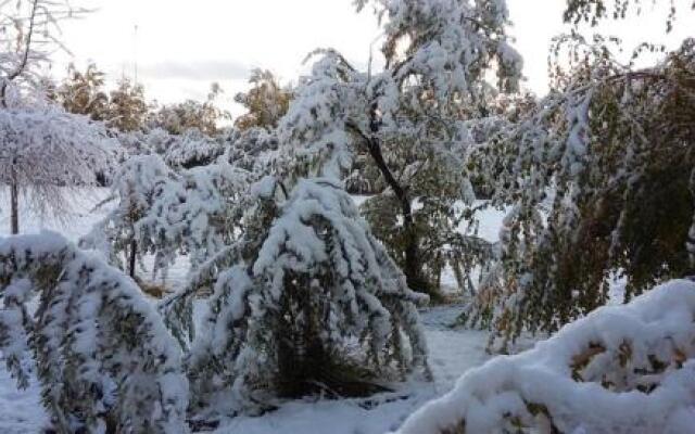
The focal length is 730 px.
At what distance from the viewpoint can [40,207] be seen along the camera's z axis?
9242mm

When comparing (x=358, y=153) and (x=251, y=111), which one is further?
(x=251, y=111)

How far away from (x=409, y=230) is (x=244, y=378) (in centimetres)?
440

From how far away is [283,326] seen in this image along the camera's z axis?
5.16 metres

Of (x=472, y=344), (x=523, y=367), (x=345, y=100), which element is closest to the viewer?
(x=523, y=367)

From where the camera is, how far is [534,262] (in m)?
4.98

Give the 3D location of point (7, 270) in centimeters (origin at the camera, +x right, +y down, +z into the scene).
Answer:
(-125, 20, 268)

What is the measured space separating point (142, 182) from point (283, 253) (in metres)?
5.06

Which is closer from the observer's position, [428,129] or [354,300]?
[354,300]

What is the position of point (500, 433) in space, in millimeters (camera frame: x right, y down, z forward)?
(312, 443, 1488)

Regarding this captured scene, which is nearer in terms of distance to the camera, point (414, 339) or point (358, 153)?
point (414, 339)

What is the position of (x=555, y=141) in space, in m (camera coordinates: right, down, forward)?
(1.42, -0.52, 4.99)

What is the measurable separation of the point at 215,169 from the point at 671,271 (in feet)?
19.8

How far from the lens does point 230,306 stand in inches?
192

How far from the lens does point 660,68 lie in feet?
15.6

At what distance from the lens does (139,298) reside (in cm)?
268

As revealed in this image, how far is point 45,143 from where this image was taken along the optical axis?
8.45 m

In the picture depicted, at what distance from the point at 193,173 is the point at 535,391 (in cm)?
795

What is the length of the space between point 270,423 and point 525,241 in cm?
223

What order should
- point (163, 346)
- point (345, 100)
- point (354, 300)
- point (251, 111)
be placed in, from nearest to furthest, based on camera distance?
point (163, 346), point (354, 300), point (345, 100), point (251, 111)

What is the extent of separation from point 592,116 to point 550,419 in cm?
374

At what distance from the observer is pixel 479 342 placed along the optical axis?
681 cm

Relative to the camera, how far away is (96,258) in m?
2.76
